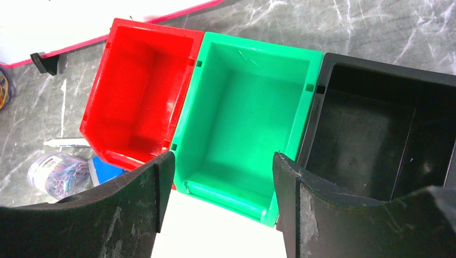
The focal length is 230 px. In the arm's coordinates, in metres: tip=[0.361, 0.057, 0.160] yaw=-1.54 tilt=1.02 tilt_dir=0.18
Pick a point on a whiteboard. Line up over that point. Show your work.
Whiteboard: pixel (46, 26)
Spot straight below the gripper: (257, 158)
Error right in the picture ≈ -0.291 m
Error up in the picture ≈ 0.187 m
Picture right, in the arm's axes = (cos(yaw), sin(yaw)) = (cos(-1.54), sin(-1.54)) = (0.031, -1.000)
Picture up, in the arm's axes = (-sin(yaw), cos(yaw)) = (1.000, 0.031)
Move = error right * picture right + error up * picture up = -0.291 * (0.031, -1.000) + 0.187 * (1.000, 0.031) = (0.178, 0.297) m
Goal = tip + move = (0.361, 0.057) + (0.178, 0.297) = (0.539, 0.354) m
Length of the move = sqrt(0.178^2 + 0.297^2) = 0.346 m
Lined up before moving (within 0.02 m)? 0.346 >= 0.02, so no
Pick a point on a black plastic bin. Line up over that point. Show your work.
Black plastic bin: pixel (377, 147)
Spot straight below the gripper: (257, 158)
Error right in the picture ≈ 0.136 m
Error up in the picture ≈ 0.011 m
Picture right, in the arm's axes = (cos(yaw), sin(yaw)) = (cos(-1.54), sin(-1.54)) = (0.031, -1.000)
Picture up, in the arm's axes = (-sin(yaw), cos(yaw)) = (1.000, 0.031)
Move = error right * picture right + error up * picture up = 0.136 * (0.031, -1.000) + 0.011 * (1.000, 0.031) = (0.015, -0.136) m
Goal = tip + move = (0.361, 0.057) + (0.015, -0.136) = (0.376, -0.079) m
Length of the move = sqrt(0.015^2 + (-0.136)^2) = 0.137 m
Lined up before moving (within 0.02 m)? 0.137 >= 0.02, so no
